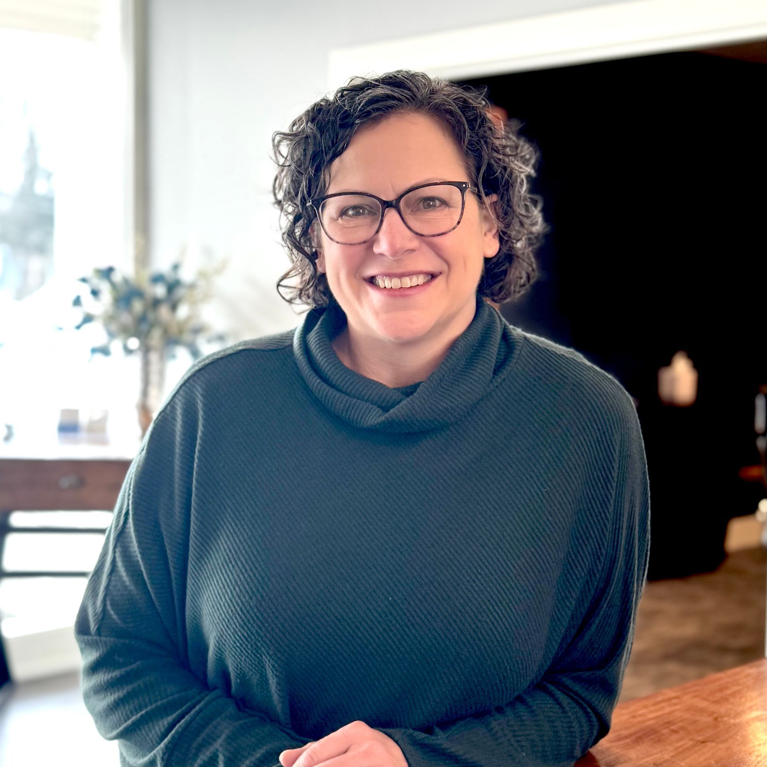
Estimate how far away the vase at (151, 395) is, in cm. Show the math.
Opposite edges: (148, 343), (142, 437)
Real size: about 34.3 cm
Size in the image = sqrt((148 - 142)^2 + (437 - 343)^2) = 94 px
Focal length: about 900 px
Depth = focal length * real size / size in the image = 900 * 34.3 / 94 = 328.4 cm
